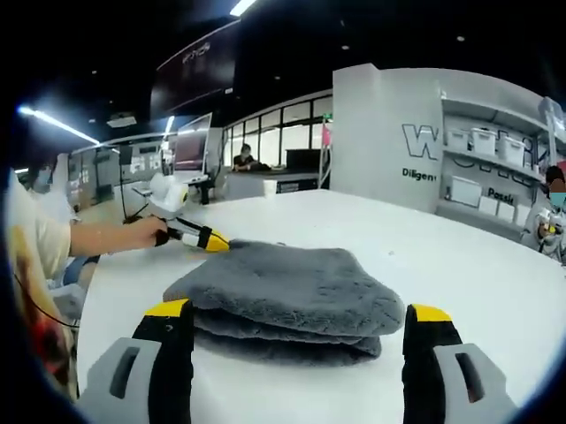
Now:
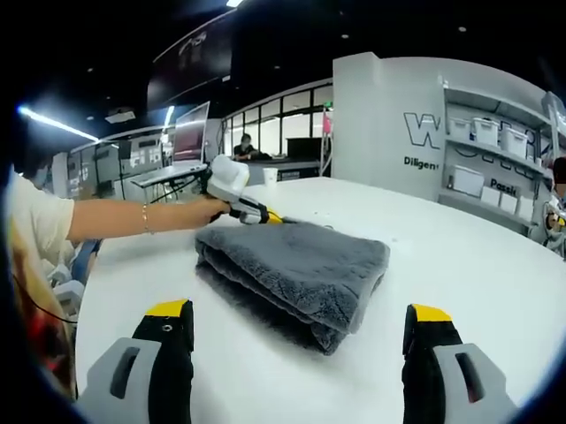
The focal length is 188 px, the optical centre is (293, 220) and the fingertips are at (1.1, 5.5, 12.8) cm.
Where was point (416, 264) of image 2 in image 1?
[412, 277]
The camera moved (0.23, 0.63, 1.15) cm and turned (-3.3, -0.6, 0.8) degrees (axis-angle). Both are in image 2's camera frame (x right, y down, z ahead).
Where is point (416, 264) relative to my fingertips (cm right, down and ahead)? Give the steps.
In image 1: (412, 277)
Lens distortion: too large to triangulate
Depth by eye ~ 27.9 cm
Right of the camera ~ 22.3 cm
Down from the camera ~ 7.9 cm
From the fingertips = (right, down, depth) - fingertips = (22.3, 7.9, 27.9) - (1.1, 5.5, 12.8) = (21.2, 2.4, 15.1) cm
Between the fingers? no
